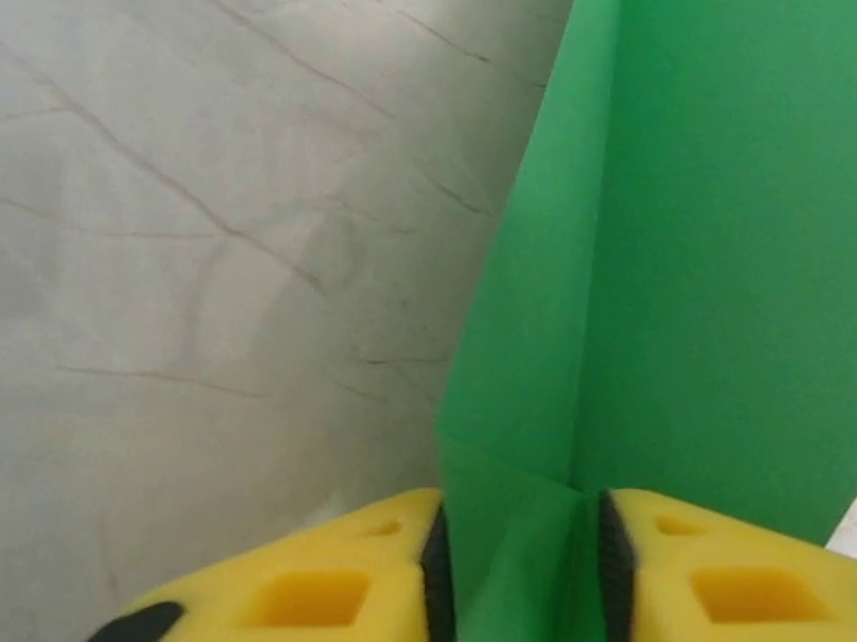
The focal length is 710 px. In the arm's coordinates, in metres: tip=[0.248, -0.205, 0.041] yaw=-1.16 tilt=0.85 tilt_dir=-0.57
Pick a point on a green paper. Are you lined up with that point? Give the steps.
Green paper: at (791, 121)
Spot straight below the gripper: (505, 516)
Gap right in the image ≈ 0.039 m
Gap up in the image ≈ 0.055 m
Image right, in the arm's axes = (cos(yaw), sin(yaw)) = (cos(-1.16), sin(-1.16)) = (0.399, -0.917)
Image up, in the arm's axes = (-sin(yaw), cos(yaw)) = (0.917, 0.399)
Move = gap right × image right + gap up × image up = 0.039 × (0.399, -0.917) + 0.055 × (0.917, 0.399) = (0.066, -0.014) m
Target = tip + move = (0.248, -0.205) + (0.066, -0.014) = (0.314, -0.219) m
Distance to move = √(0.066² + (-0.014)²) = 0.067 m
Lined up (within 0.02 m)? 0.067 ≥ 0.02, so no
